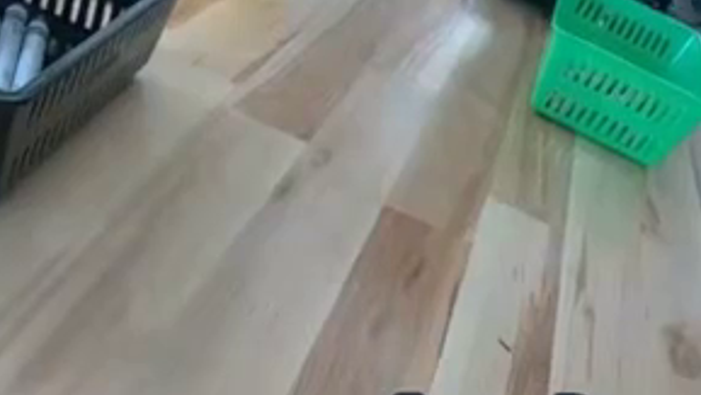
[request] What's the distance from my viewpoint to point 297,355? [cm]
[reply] 26.3cm
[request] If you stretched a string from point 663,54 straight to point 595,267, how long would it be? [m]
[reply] 0.278m
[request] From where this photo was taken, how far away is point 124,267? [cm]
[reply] 27.1cm
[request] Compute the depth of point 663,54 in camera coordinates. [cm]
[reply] 58.4cm
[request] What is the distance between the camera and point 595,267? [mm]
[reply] 374mm
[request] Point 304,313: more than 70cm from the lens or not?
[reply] no
